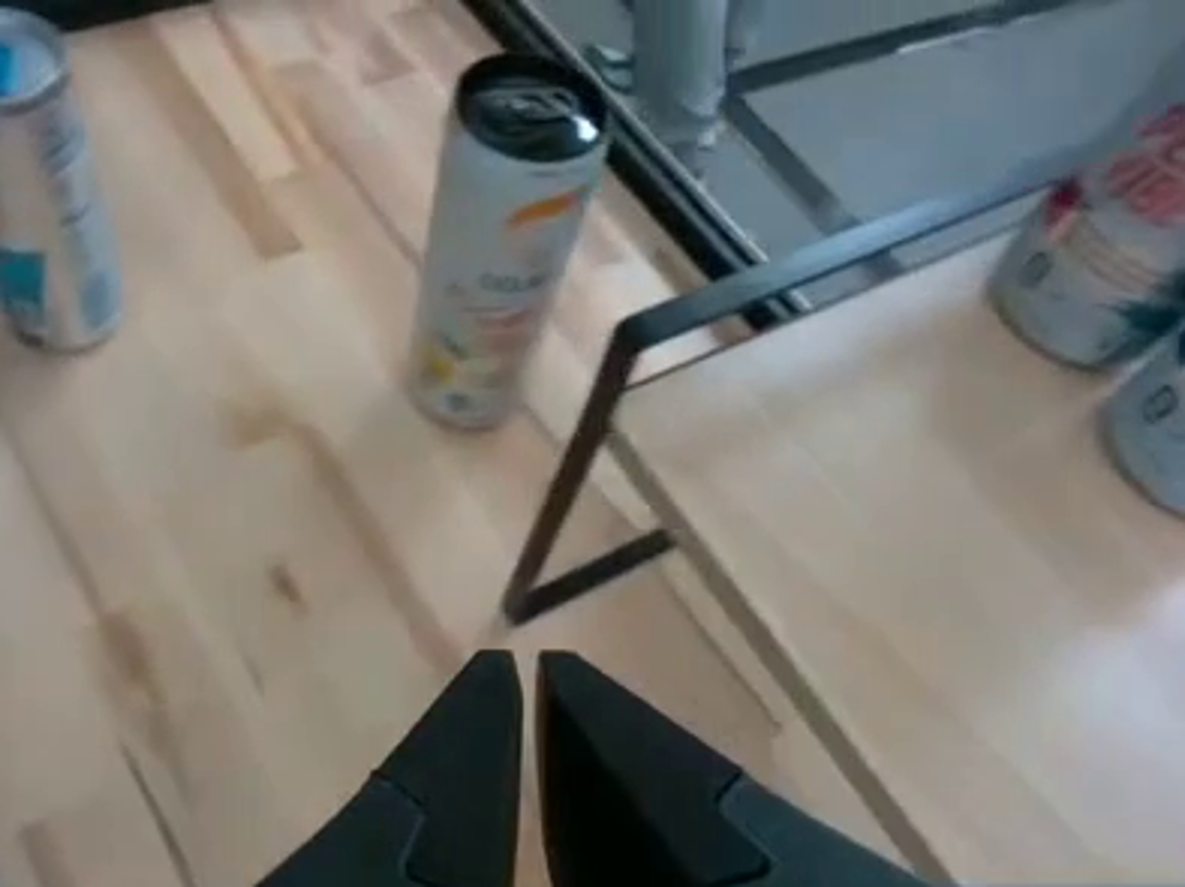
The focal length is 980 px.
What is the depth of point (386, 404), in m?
0.454
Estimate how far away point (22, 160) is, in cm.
35.1
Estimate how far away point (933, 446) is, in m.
0.292
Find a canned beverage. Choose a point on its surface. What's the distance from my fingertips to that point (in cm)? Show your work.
Where the fingertips would meet: at (548, 698), depth ≈ 10.9 cm
Canned beverage: at (527, 124), depth ≈ 33.0 cm
Ahead = object depth - fingertip depth = 33.0 - 10.9 = 22.1 cm
Right of the fingertips ≈ 1.5 cm
Down from the fingertips ≈ -15.6 cm
Distance = √(ahead² + right² + down²) = √(22.1² + 1.5² + (-15.6)²) = 27.1 cm
